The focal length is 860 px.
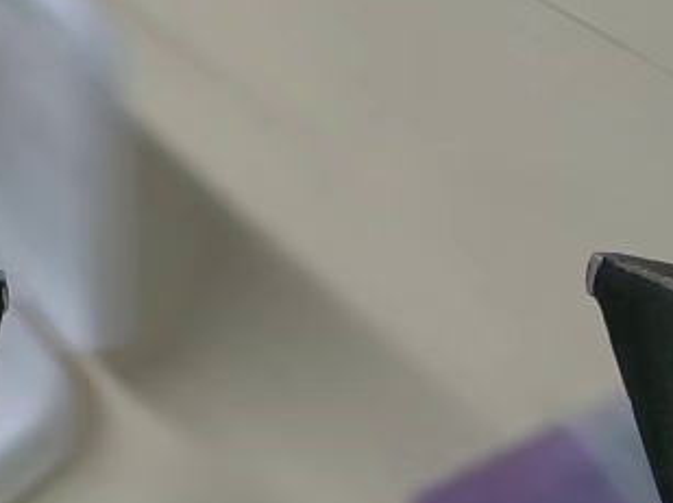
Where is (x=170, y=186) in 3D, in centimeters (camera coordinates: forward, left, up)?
(24.0, 4.7, 1.8)

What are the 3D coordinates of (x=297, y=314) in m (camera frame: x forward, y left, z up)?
(0.218, 0.010, -0.016)

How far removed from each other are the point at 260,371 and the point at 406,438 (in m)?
0.038

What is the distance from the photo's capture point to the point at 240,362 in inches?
8.30

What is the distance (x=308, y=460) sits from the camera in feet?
0.645

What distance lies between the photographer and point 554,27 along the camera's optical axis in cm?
28.0

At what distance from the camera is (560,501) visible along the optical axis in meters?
0.176

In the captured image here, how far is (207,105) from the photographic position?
257mm

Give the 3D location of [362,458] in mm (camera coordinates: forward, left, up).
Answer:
(197, -6, -46)

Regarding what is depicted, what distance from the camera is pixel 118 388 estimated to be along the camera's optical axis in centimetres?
20.7

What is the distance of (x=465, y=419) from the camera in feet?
0.659

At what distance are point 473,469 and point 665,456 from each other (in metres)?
0.103

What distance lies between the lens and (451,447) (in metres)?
0.197

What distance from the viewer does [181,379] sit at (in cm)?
20.8
